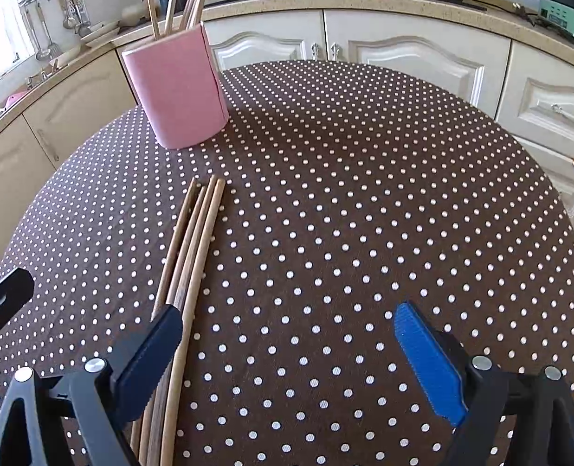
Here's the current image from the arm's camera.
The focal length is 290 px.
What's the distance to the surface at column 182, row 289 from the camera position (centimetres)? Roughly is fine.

16 centimetres

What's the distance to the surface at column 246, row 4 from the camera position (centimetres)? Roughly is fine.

52 centimetres

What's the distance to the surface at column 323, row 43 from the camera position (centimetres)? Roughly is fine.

55 centimetres

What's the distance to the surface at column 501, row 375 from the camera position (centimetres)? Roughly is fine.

6 centimetres

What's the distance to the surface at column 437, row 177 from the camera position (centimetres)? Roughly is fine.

19 centimetres

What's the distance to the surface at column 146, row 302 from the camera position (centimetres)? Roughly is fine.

16 centimetres

